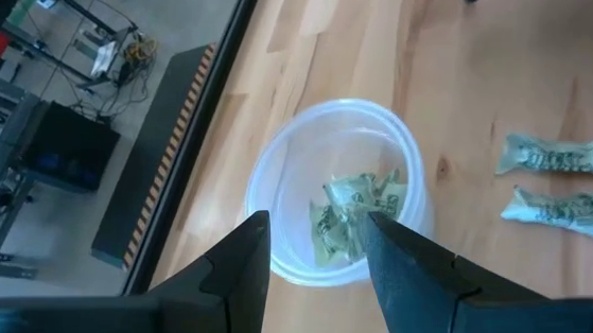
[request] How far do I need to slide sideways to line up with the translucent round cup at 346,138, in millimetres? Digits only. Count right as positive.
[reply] 28
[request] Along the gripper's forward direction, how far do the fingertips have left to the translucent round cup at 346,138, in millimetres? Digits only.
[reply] 120
